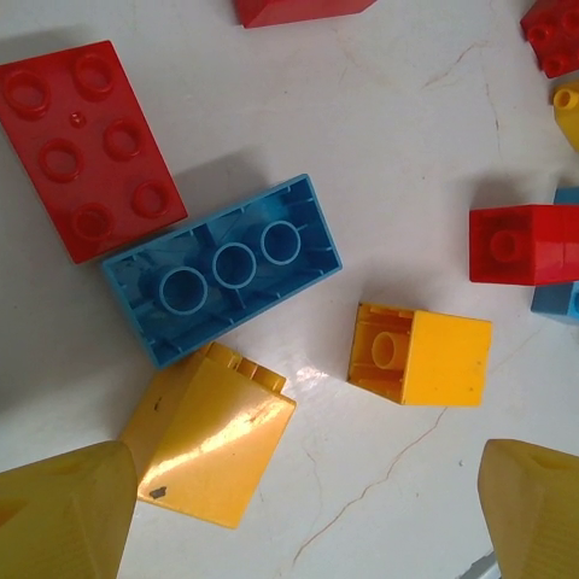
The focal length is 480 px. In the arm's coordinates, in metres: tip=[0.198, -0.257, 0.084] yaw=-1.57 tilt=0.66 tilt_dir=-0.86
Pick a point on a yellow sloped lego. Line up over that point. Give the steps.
Yellow sloped lego: at (209, 433)
Going straight down, the gripper lands at: (235, 416)
Gap right in the image: about -0.007 m
Gap up in the image: about -0.004 m
Image right, in the arm's axes = (cos(yaw), sin(yaw)) = (cos(-1.57), sin(-1.57)) = (0.001, -1.000)
Image up, in the arm's axes = (-sin(yaw), cos(yaw)) = (1.000, 0.001)
Move = gap right * image right + gap up * image up = -0.007 * (0.001, -1.000) + (-0.004) * (1.000, 0.001) = (-0.004, 0.007) m
Target = tip + move = (0.198, -0.257) + (-0.004, 0.007) = (0.194, -0.250) m
Length of the move = sqrt((-0.004)^2 + 0.007^2) = 0.008 m
Already lined up (within 0.02 m)? 0.008 < 0.02, so yes
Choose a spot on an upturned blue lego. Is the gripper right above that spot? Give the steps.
Upturned blue lego: at (224, 265)
Going straight down, the gripper lands at: (235, 416)
Gap right in the image: about 0.002 m
Gap up in the image: about 0.040 m
Image right, in the arm's axes = (cos(yaw), sin(yaw)) = (cos(-1.57), sin(-1.57)) = (0.001, -1.000)
Image up, in the arm's axes = (-sin(yaw), cos(yaw)) = (1.000, 0.001)
Move = gap right * image right + gap up * image up = 0.002 * (0.001, -1.000) + 0.040 * (1.000, 0.001) = (0.040, -0.002) m
Target = tip + move = (0.198, -0.257) + (0.040, -0.002) = (0.238, -0.259) m
Length of the move = sqrt(0.040^2 + (-0.002)^2) = 0.040 m
Lined up (within 0.02 m)? 0.040 >= 0.02, so no
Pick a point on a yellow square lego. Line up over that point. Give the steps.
Yellow square lego: at (420, 354)
Going straight down, the gripper lands at: (235, 416)
Gap right in the image: about 0.065 m
Gap up in the image: about 0.010 m
Image right, in the arm's axes = (cos(yaw), sin(yaw)) = (cos(-1.57), sin(-1.57)) = (0.001, -1.000)
Image up, in the arm's axes = (-sin(yaw), cos(yaw)) = (1.000, 0.001)
Move = gap right * image right + gap up * image up = 0.065 * (0.001, -1.000) + 0.010 * (1.000, 0.001) = (0.010, -0.065) m
Target = tip + move = (0.198, -0.257) + (0.010, -0.065) = (0.208, -0.322) m
Length of the move = sqrt(0.010^2 + (-0.065)^2) = 0.066 m
Already lined up (within 0.02 m)? 0.066 >= 0.02, so no
